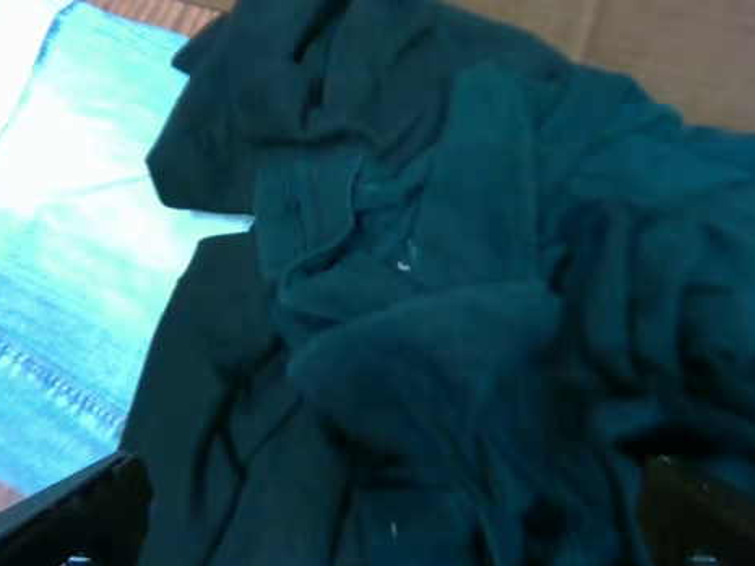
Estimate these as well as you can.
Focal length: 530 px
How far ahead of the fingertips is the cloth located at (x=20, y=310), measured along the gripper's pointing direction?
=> 14.3 centimetres
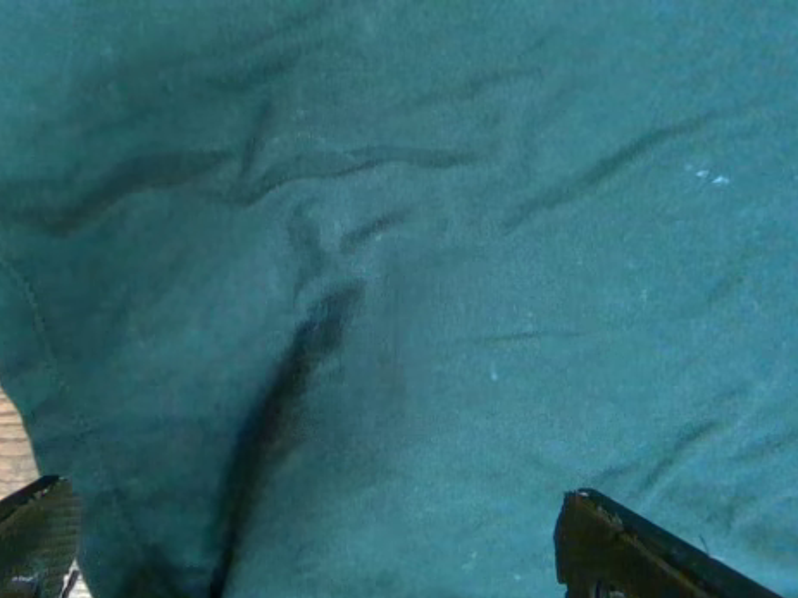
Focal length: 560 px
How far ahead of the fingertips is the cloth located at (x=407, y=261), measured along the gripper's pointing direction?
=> 11.2 centimetres
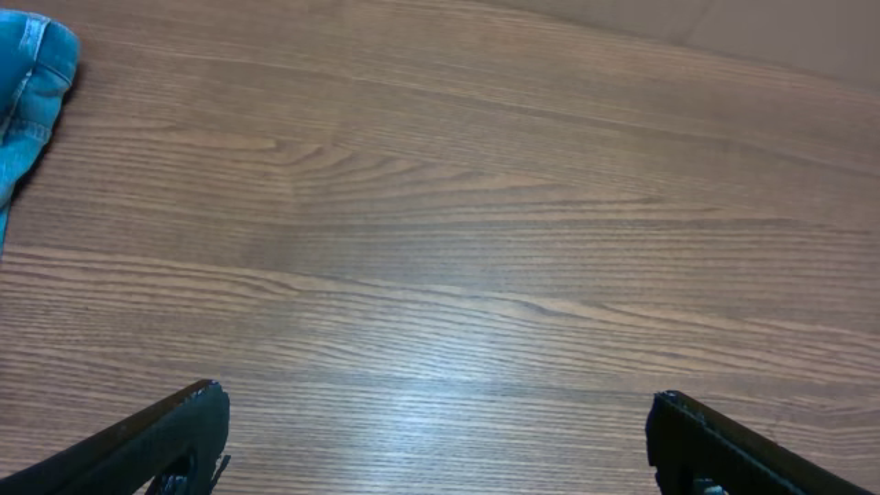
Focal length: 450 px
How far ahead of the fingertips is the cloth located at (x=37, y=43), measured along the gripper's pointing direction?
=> 28.6 centimetres
